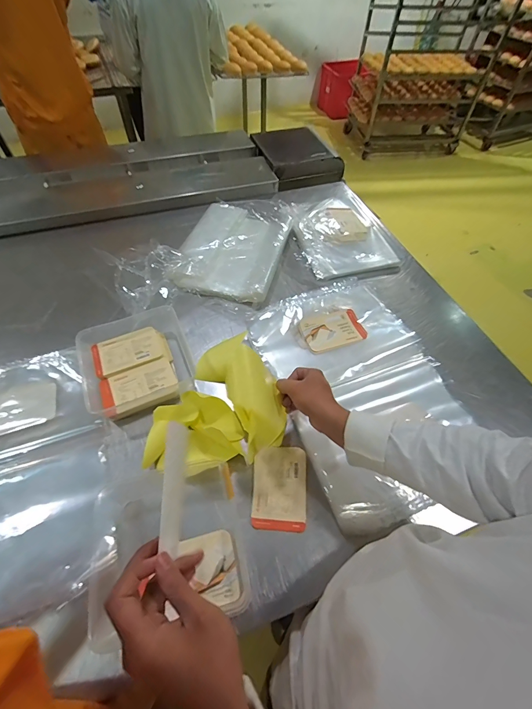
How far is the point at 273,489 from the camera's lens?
541 millimetres

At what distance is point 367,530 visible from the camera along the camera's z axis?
19.70 inches

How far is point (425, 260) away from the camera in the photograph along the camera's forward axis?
251.2cm

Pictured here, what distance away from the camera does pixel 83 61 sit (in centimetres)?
170.7

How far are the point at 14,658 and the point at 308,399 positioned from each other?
380 mm

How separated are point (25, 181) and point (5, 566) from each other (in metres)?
1.10

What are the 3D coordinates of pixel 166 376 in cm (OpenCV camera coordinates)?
(-19.7, 4.4, 64.0)

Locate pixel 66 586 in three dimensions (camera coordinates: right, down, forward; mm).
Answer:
(-288, 335, 467)

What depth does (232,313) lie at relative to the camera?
2.499 ft

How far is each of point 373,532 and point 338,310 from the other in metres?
0.46

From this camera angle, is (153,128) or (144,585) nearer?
(144,585)

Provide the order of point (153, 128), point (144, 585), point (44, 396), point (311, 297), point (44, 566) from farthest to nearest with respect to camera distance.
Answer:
1. point (153, 128)
2. point (311, 297)
3. point (44, 396)
4. point (44, 566)
5. point (144, 585)

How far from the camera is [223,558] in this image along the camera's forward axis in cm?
45.7

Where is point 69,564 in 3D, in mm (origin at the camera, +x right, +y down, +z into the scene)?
(-298, 318, 489)

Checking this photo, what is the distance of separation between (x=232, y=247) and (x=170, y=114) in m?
1.12

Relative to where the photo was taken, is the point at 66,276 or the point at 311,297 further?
the point at 66,276

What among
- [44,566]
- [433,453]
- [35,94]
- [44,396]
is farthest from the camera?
[35,94]

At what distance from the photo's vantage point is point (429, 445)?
0.38 meters

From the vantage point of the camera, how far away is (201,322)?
753 millimetres

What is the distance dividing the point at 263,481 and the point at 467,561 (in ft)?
1.04

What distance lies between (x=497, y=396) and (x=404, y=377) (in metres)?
0.18

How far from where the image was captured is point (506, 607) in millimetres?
220

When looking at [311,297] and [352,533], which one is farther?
[311,297]
